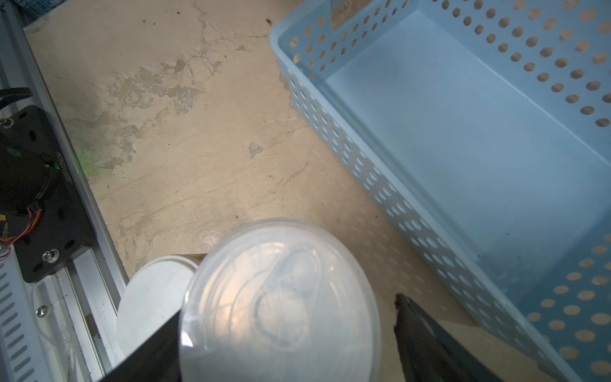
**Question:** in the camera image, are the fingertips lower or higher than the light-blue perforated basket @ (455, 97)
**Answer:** lower

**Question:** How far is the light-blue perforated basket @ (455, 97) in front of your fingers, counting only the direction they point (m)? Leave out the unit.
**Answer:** 0.191

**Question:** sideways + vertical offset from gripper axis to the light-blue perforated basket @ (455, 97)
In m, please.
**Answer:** 0.166 to the right; 0.067 up

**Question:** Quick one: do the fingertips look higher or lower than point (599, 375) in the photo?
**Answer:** higher

